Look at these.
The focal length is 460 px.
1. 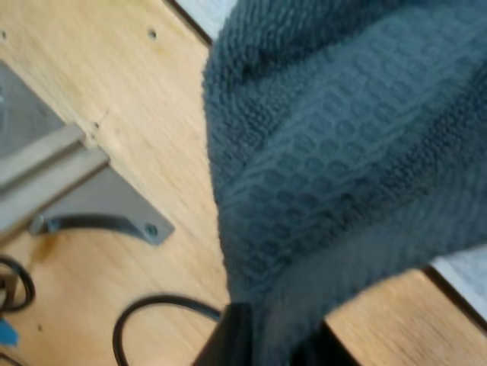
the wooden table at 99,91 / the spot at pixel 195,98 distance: 6.5cm
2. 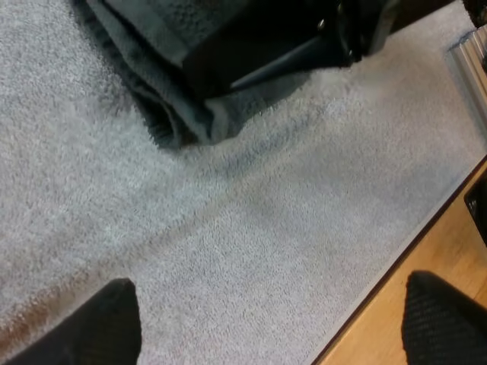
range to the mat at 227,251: 31.8cm
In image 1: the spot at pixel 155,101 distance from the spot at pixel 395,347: 22.6cm
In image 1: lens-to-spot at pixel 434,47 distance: 16.9cm
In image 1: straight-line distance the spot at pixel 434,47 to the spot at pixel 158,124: 16.8cm
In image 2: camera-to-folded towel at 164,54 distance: 28.5cm
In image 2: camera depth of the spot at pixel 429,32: 50.6cm
